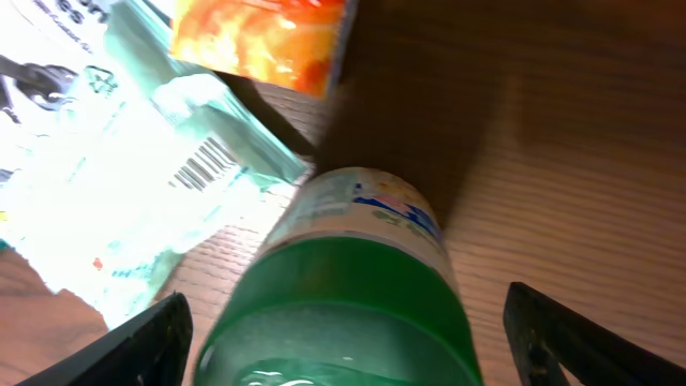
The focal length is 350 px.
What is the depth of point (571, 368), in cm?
6.7
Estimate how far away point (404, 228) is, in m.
0.10
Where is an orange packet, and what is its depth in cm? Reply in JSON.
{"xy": [270, 41], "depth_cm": 10.0}
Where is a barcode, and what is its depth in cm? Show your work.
Pixel: (210, 165)
Opposite edges: (188, 188), (227, 149)
Span in the image = √((227 − 188)² + (188 − 149)²) = 55 px
Real span ≈ 2.0 cm
Depth = focal length × real span ÷ span in the image = 350 × 2.0 ÷ 55 = 12.7 cm
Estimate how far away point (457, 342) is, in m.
0.08
